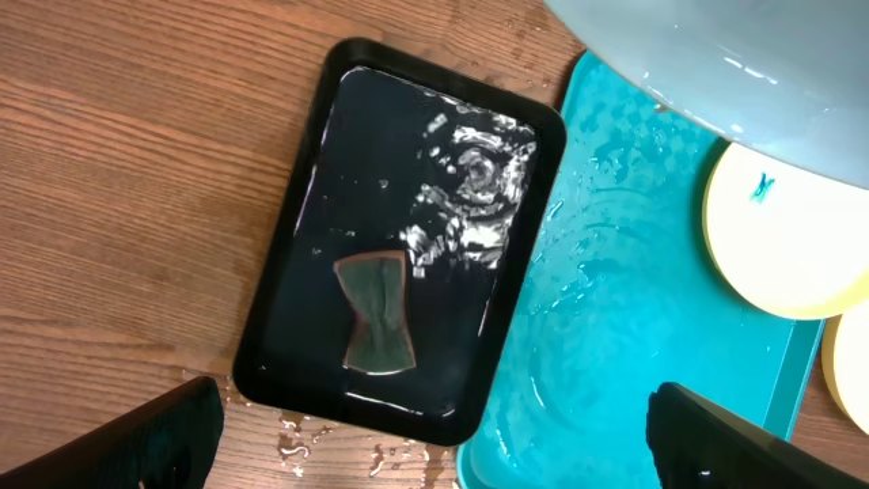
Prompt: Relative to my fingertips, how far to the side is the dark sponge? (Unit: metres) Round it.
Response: Left: 0.04 metres

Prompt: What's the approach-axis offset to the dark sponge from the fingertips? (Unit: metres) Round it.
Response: 0.21 metres

